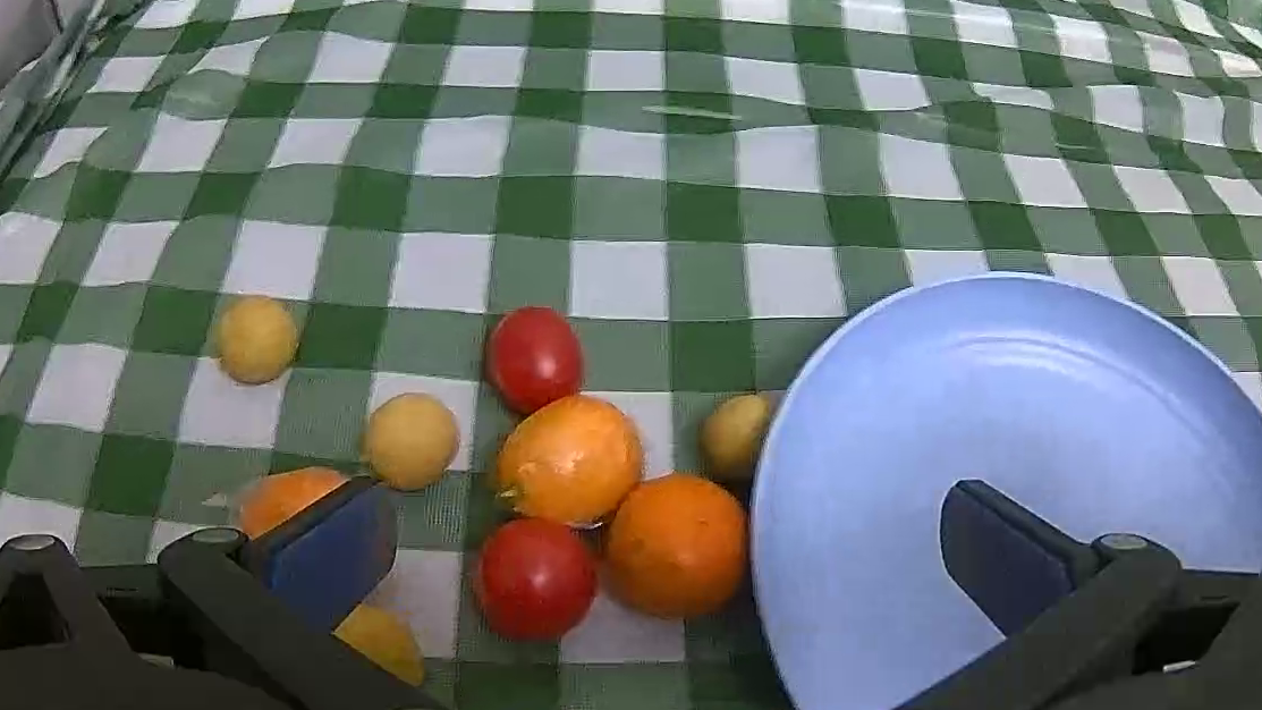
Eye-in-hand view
Q1. If the camera photo were rotated 180 degrees, which side of the bigger orange fruit located at (680,526) would the small yellow fruit located at (409,439) appear on: left or right?
A1. right

Q2. Is the small yellow fruit located at (409,439) farther from the left or right edge of the photo?
A2. right

